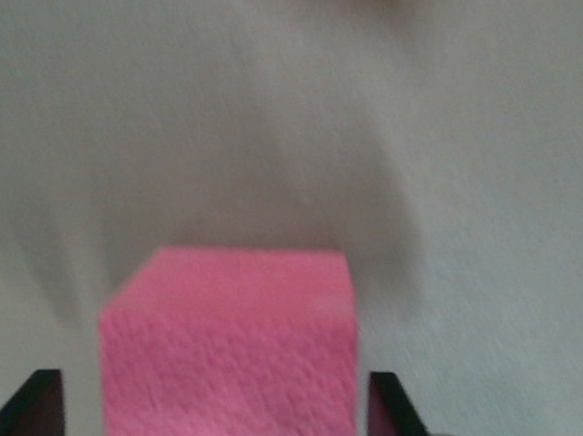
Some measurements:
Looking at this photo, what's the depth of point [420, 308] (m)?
Roughly 0.178 m.
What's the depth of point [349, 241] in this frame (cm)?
Estimated at 17.5 cm.
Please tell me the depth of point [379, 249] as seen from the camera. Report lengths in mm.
Roughly 175 mm.
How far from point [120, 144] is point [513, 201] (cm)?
It comes to 12.3 cm.
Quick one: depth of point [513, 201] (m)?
0.171 m from the camera.
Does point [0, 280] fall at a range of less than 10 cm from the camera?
No.
